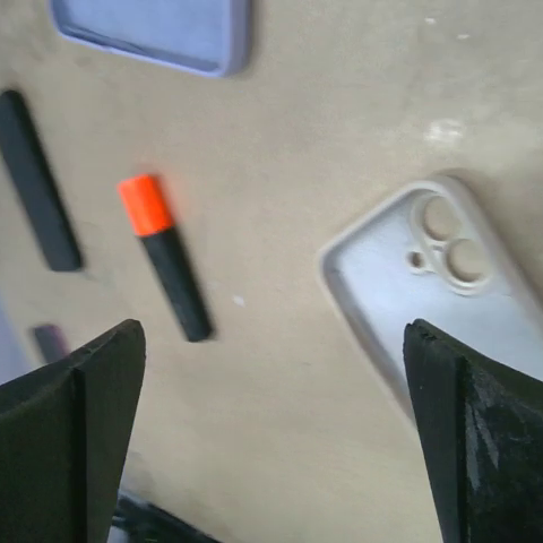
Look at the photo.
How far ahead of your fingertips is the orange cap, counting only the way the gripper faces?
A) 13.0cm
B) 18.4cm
A) 13.0cm
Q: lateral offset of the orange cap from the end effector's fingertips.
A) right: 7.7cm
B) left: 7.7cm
B) left: 7.7cm
